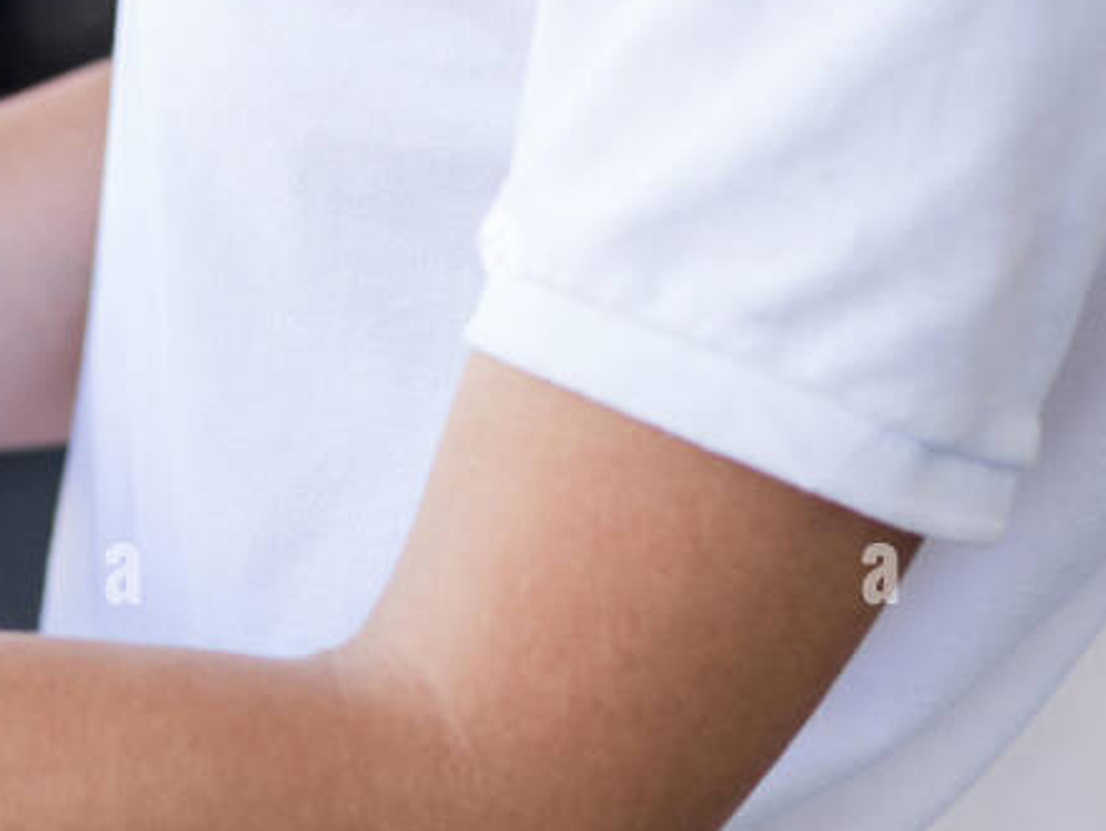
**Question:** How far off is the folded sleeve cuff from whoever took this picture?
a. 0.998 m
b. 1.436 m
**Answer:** a

